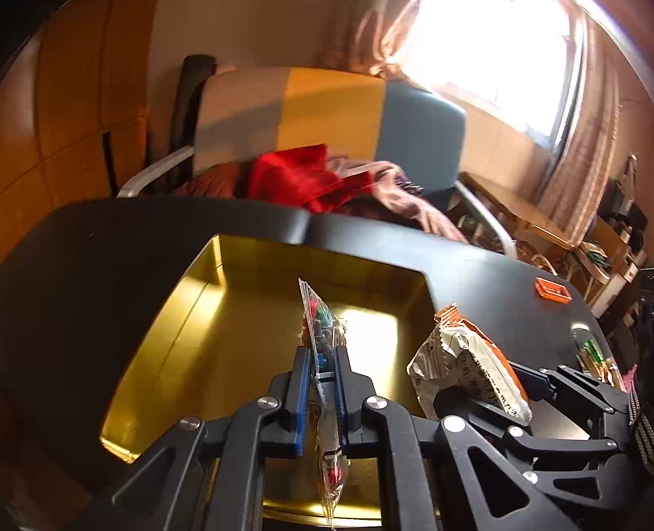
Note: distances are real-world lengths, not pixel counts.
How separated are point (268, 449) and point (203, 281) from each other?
0.263m

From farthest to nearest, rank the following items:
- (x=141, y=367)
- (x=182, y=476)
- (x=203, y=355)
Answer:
(x=203, y=355)
(x=141, y=367)
(x=182, y=476)

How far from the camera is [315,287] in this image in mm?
328

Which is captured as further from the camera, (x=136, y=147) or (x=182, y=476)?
(x=136, y=147)

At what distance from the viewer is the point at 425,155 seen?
2.985ft

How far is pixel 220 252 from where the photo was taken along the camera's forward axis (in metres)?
0.315

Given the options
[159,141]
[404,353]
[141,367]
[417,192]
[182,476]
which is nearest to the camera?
[182,476]

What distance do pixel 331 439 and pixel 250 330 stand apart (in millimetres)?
196

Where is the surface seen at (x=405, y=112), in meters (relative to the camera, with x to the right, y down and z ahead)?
(0.314, -0.616, 0.845)

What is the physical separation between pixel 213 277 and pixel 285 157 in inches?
25.65

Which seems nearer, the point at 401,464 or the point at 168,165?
the point at 401,464

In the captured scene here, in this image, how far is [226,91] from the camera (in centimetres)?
81.6

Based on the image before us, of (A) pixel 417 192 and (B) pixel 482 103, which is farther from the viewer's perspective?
(B) pixel 482 103

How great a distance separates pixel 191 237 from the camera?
0.394m

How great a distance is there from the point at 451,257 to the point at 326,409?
0.455 meters

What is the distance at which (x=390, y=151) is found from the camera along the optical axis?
2.984 ft

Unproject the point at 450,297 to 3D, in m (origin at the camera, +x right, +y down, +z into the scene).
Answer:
(0.199, 0.048, 0.370)

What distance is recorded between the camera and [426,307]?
27.7 cm

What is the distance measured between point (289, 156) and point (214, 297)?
68.6cm

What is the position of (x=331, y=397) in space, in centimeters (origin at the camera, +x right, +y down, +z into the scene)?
(0.2, 5.8, 10.0)

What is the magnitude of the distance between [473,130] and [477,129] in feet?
0.093

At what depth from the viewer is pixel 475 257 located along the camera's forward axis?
0.490m

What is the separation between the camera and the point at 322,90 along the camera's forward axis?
82.1 cm
